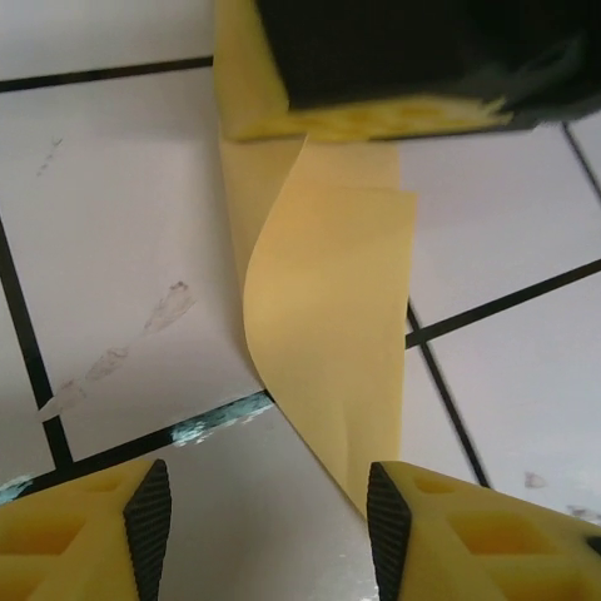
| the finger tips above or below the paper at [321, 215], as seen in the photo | below |
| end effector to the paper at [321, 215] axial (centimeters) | 7.1 |
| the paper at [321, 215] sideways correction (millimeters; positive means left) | -15 |
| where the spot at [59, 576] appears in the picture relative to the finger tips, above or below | below |
